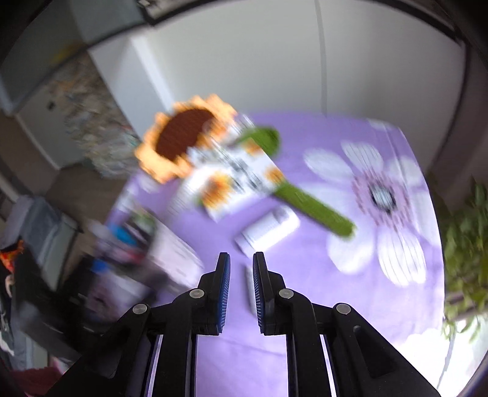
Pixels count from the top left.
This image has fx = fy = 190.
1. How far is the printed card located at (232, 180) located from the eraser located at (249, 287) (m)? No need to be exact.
0.14 meters
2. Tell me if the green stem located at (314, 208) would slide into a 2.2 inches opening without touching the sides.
yes
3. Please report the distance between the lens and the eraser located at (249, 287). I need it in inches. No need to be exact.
8 inches
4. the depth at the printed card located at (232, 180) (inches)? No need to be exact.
10 inches
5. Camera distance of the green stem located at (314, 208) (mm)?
217 millimeters
